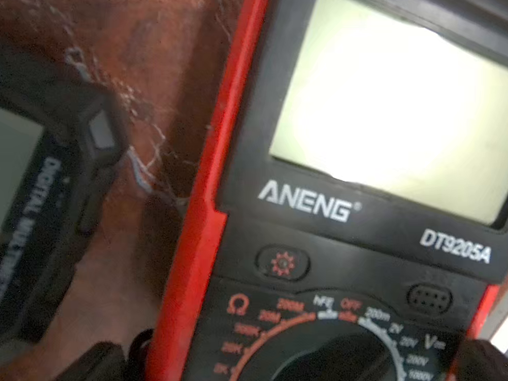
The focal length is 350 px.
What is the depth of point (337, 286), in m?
0.080
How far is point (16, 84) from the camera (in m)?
0.068
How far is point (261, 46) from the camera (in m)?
0.068
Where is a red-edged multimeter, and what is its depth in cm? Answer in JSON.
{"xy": [411, 88], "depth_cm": 7.3}
